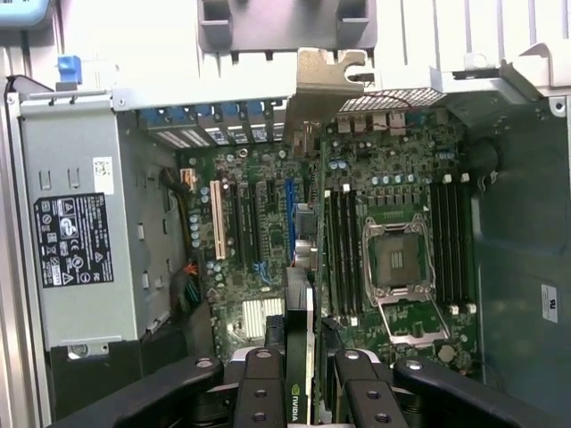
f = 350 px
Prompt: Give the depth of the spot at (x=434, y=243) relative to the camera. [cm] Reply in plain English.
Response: The camera is separated from the spot at (x=434, y=243) by 40.2 cm.

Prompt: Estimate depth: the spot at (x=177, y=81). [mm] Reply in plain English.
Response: The depth of the spot at (x=177, y=81) is 241 mm.

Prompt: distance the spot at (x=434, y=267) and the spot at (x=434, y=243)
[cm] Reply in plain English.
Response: The estimated distance from the spot at (x=434, y=243) to the spot at (x=434, y=267) is 2.8 cm.

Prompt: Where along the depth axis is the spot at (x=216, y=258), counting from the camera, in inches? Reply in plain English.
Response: Measured from the camera, the spot at (x=216, y=258) is 15.5 in away.

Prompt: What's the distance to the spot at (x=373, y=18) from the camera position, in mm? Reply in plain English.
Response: The camera is separated from the spot at (x=373, y=18) by 407 mm.

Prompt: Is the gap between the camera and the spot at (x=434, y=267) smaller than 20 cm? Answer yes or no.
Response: no

